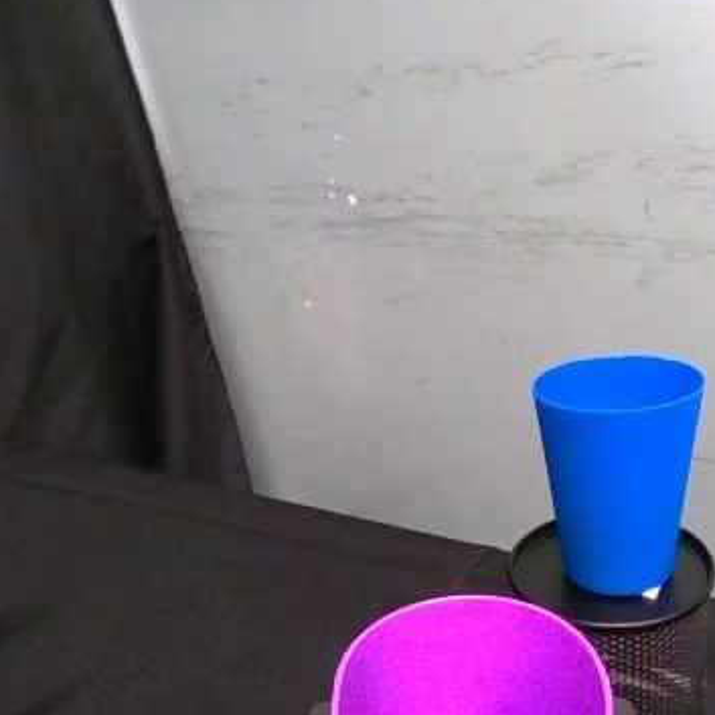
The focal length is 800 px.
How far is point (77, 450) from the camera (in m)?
0.88
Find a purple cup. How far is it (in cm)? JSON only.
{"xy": [470, 711], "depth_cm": 17.5}
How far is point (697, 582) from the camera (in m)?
0.32
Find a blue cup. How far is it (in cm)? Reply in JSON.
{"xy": [614, 414], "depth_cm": 27.3}
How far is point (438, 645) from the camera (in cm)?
16.9
